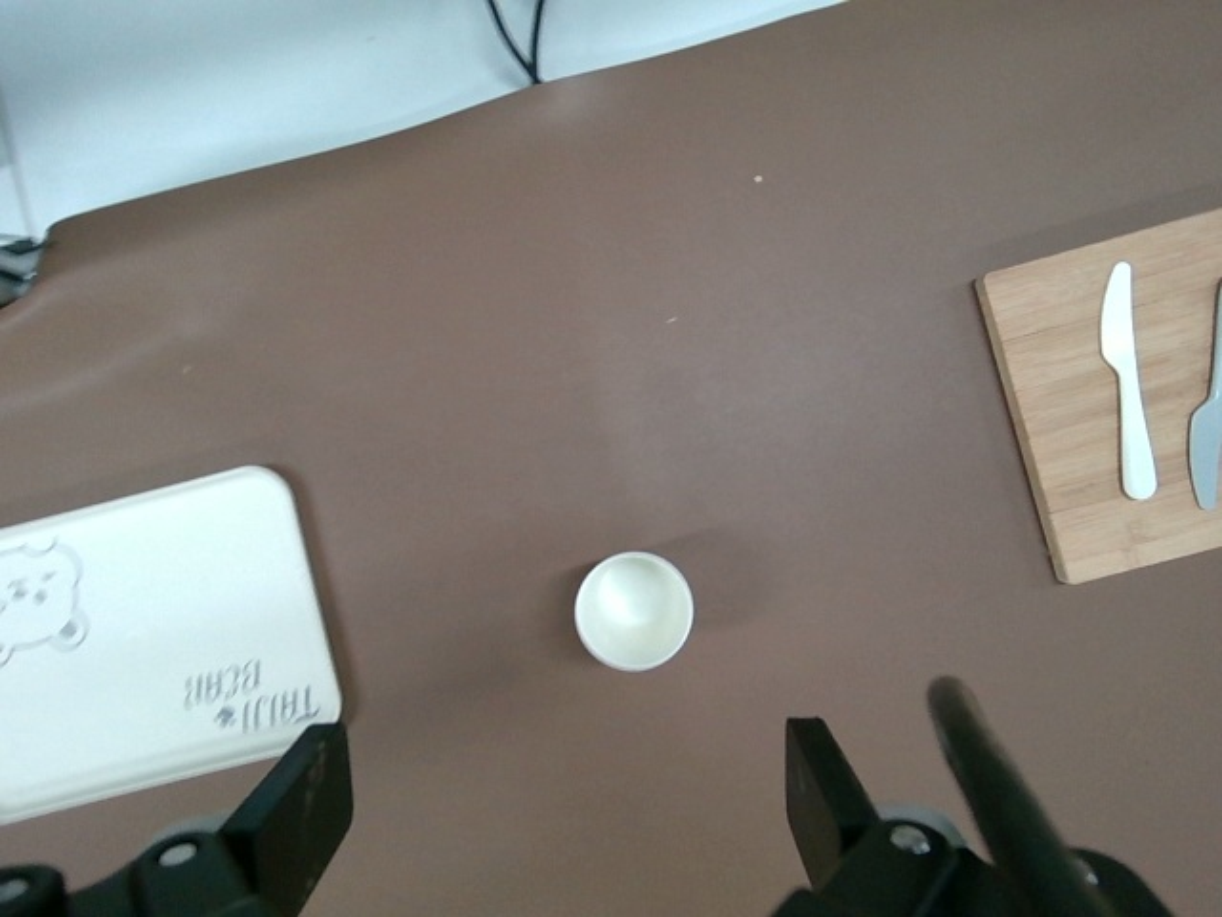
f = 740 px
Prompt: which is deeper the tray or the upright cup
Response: The tray.

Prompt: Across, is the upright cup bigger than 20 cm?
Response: No.

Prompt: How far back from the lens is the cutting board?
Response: 54.1 cm.

